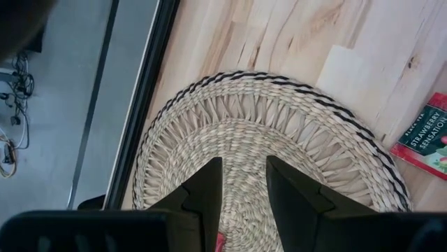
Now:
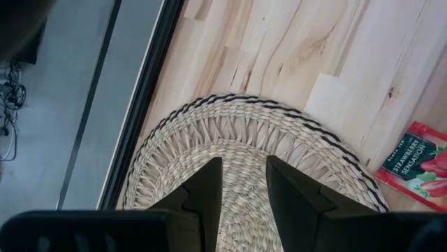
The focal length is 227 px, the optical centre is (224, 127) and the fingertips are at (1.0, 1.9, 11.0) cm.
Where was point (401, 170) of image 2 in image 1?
[420, 144]
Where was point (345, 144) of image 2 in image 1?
[359, 119]
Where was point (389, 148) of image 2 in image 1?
[407, 122]
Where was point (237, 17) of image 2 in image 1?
out of view
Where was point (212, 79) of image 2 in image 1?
[219, 56]
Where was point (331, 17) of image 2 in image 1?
out of view
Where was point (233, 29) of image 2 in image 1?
[240, 2]
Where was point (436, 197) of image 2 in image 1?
out of view
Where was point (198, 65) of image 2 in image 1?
[204, 43]
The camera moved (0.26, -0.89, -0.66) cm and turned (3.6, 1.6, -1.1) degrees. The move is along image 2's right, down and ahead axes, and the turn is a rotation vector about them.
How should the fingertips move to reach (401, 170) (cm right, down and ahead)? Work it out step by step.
Same point in image 1: (420, 144)
Lens distortion: small
Corrected for the turn = (420, 144) rotated by (-3.6, -1.6, 1.1) degrees = (410, 162)
Shift in x = 410 - 401 = 9 px, too small to triangulate
Depth ~ 21.3 cm
Right of the camera ~ 16.9 cm
Down from the camera ~ 4.0 cm
Offset = (right, down, depth) - fingertips = (16.9, 4.0, 21.3) - (1.0, 1.9, 11.0) = (15.9, 2.1, 10.3) cm
Would closing now pinch that exact spot? no
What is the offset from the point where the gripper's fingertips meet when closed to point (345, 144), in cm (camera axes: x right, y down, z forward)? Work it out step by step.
Same point in image 1: (359, 119)
Lens distortion: small
Corrected for the turn = (359, 119) rotated by (-3.6, -1.6, 1.1) degrees = (351, 136)
Shift in y = 136 - 144 = -8 px, too small to triangulate
Depth ~ 23.7 cm
Right of the camera = (x - centre x) * depth / focal length = (345 - 224) * 23.7 / 227 = 12.6 cm
Down from the camera = (y - centre y) * depth / focal length = (144 - 127) * 23.7 / 227 = 1.8 cm
Offset = (right, down, depth) - fingertips = (12.6, 1.8, 23.7) - (1.0, 1.9, 11.0) = (11.6, -0.1, 12.7) cm
Would closing now pinch that exact spot? no
